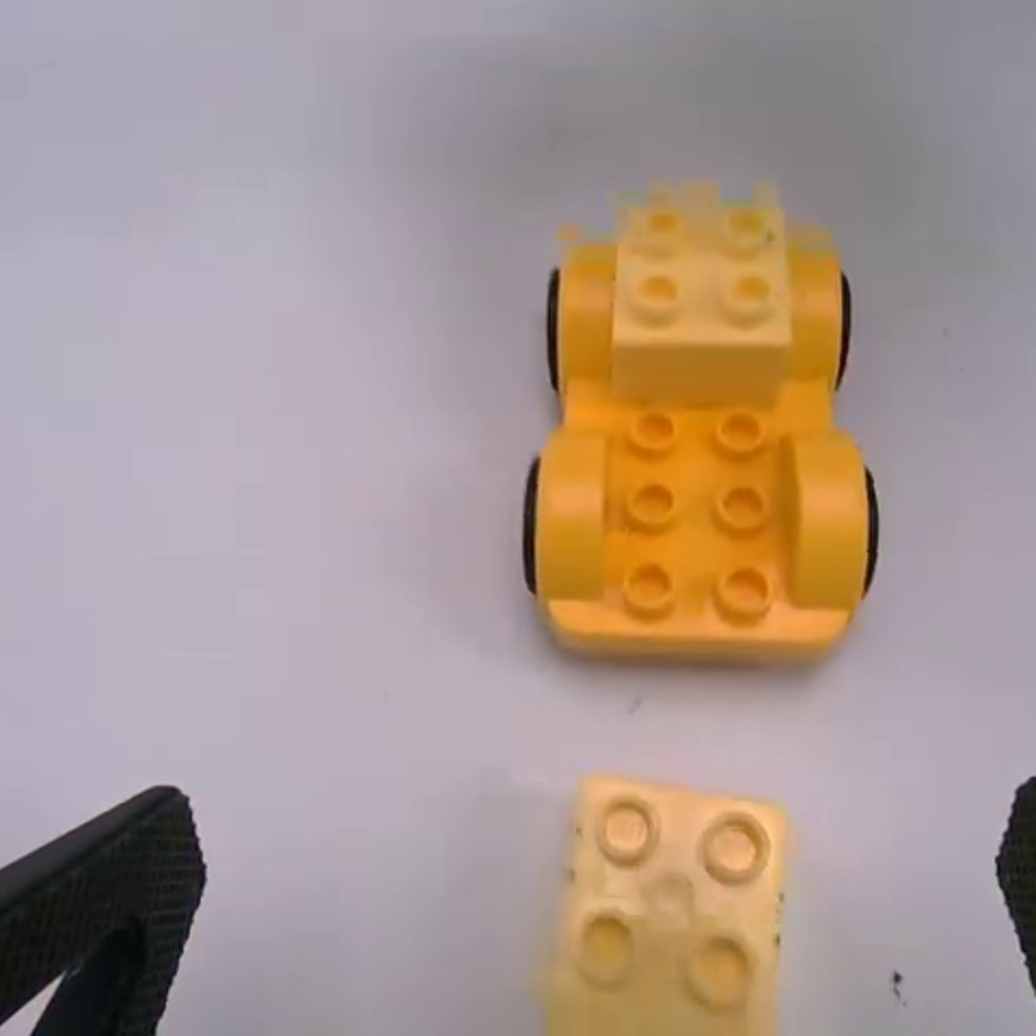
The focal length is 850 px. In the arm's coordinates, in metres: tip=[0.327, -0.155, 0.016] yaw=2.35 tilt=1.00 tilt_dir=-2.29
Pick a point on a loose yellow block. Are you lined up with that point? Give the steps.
Loose yellow block: pixel (668, 909)
Spot straight below the gripper: (627, 875)
Error right in the picture ≈ 0.005 m
Error up in the picture ≈ -0.005 m
Picture right, in the arm's axes = (cos(yaw), sin(yaw)) = (cos(2.35), sin(2.35)) = (-0.703, 0.711)
Picture up, in the arm's axes = (-sin(yaw), cos(yaw)) = (-0.711, -0.703)
Move = error right · picture right + error up · picture up = 0.005 · (-0.703, 0.711) + (-0.005) · (-0.711, -0.703) = (0.000, 0.007) m
Target = tip + move = (0.327, -0.155) + (0.000, 0.007) = (0.327, -0.148) m
Length of the move = √(0.000² + 0.007²) = 0.007 m
Lined up (within 0.02 m)? 0.007 < 0.02, so yes
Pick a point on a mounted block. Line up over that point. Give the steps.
Mounted block: pixel (700, 333)
Spot straight below the gripper: (627, 875)
Error right in the picture ≈ 0.016 m
Error up in the picture ≈ 0.086 m
Picture right, in the arm's axes = (cos(yaw), sin(yaw)) = (cos(2.35), sin(2.35)) = (-0.703, 0.711)
Picture up, in the arm's axes = (-sin(yaw), cos(yaw)) = (-0.711, -0.703)
Move = error right · picture right + error up · picture up = 0.016 · (-0.703, 0.711) + 0.086 · (-0.711, -0.703) = (-0.072, -0.049) m
Target = tip + move = (0.327, -0.155) + (-0.072, -0.049) = (0.255, -0.204) m
Length of the move = √((-0.072)² + (-0.049)²) = 0.087 m
Already lined up (within 0.02 m)? 0.087 ≥ 0.02, so no
